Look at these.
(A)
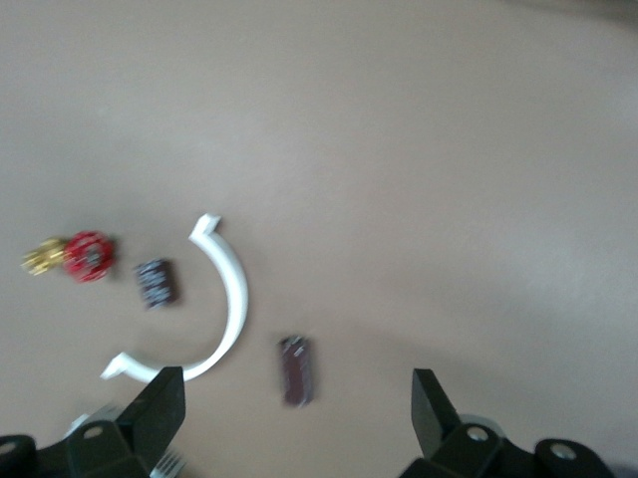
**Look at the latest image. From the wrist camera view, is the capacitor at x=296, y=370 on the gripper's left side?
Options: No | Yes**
Yes

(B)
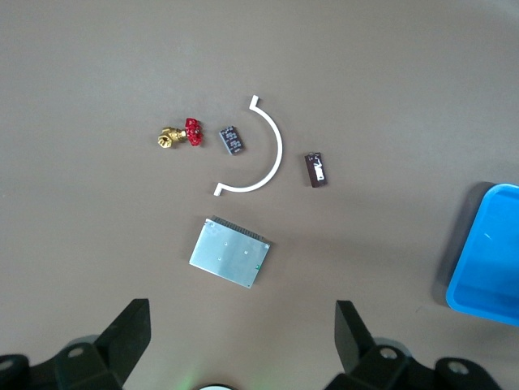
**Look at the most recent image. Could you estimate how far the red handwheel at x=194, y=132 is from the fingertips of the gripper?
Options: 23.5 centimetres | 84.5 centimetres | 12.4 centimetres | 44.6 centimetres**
44.6 centimetres

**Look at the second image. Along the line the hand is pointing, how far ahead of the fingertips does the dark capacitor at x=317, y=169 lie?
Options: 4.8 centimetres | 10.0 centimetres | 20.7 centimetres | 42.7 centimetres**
42.7 centimetres

